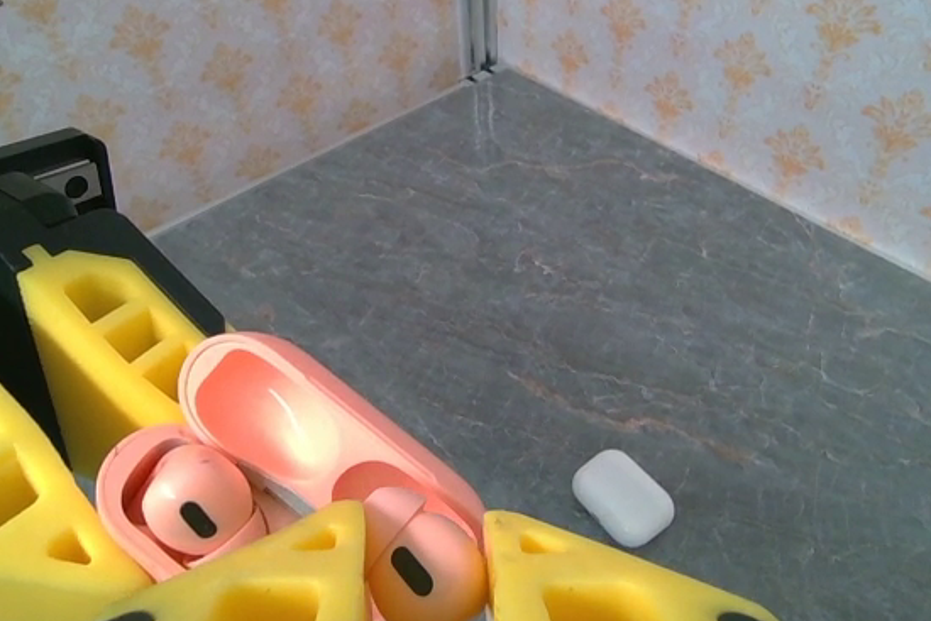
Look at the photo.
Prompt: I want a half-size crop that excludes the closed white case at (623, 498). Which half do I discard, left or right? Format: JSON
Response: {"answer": "right"}

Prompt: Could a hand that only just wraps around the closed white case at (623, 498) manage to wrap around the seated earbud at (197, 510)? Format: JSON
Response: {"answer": "yes"}

